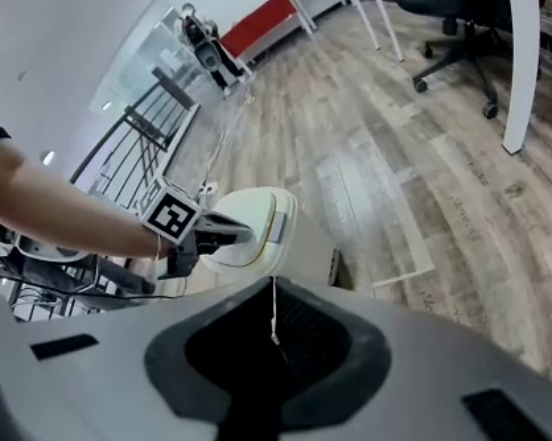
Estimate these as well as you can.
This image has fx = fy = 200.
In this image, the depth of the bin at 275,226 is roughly 40.4 centimeters.
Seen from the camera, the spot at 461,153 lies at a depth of 54.6 centimeters.
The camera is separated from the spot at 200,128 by 271.5 centimeters.
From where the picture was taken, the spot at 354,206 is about 76.1 centimeters away.
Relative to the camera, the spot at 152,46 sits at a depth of 256.7 centimeters.
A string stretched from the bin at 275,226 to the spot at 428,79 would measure 112.1 centimeters.
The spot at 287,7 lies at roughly 168.7 centimeters from the camera.
